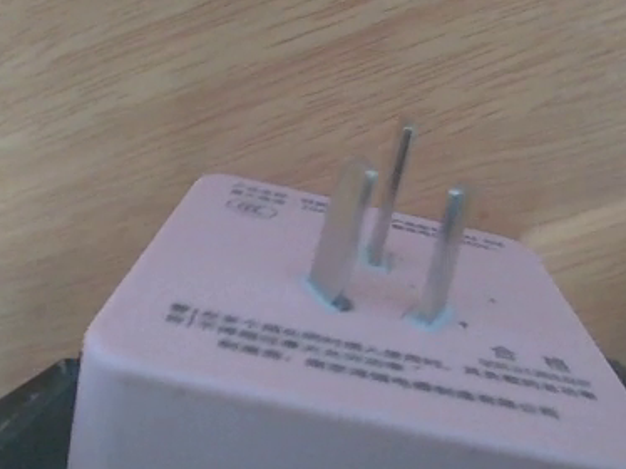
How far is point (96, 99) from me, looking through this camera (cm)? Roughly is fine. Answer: It's about 11 cm away.
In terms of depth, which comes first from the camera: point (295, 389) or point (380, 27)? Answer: Point (295, 389) is nearer the lens.
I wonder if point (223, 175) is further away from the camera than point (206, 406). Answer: yes
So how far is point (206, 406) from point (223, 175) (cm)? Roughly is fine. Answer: They're about 6 cm apart.
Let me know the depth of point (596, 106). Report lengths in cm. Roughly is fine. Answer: The camera is 11 cm from point (596, 106).
